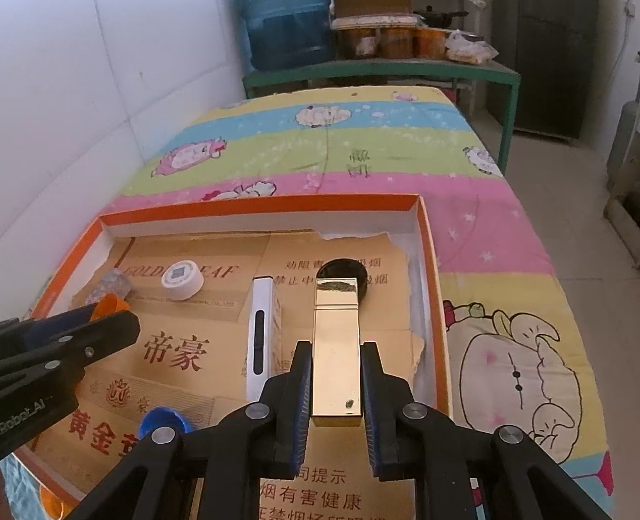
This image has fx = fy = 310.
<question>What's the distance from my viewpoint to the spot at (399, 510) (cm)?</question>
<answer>Maybe 9.9 cm.</answer>
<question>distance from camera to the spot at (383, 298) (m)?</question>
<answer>Estimated at 0.180 m.</answer>
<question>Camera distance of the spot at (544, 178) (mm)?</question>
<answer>The camera is 1180 mm from the spot at (544, 178).</answer>
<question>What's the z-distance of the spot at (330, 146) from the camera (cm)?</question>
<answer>Its depth is about 34.9 cm.</answer>
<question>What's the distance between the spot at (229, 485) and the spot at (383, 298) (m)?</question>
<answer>Estimated: 0.145 m.</answer>
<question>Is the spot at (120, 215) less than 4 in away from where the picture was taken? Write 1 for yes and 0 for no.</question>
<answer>0</answer>
